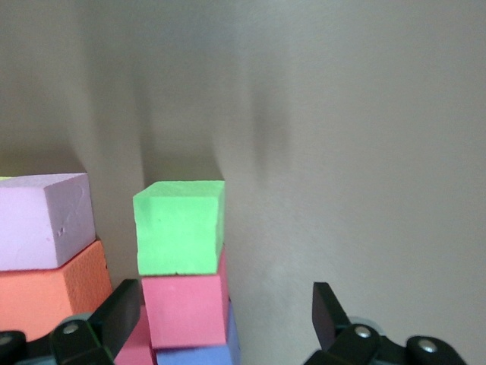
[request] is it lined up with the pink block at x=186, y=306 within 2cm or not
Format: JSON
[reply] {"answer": false}
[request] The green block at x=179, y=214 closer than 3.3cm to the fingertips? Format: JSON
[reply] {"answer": false}
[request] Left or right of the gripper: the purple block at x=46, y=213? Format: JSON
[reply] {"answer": "left"}
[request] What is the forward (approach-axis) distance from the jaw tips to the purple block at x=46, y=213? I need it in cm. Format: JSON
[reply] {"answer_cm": 5}
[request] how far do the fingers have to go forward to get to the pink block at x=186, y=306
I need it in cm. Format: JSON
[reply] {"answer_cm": 5}
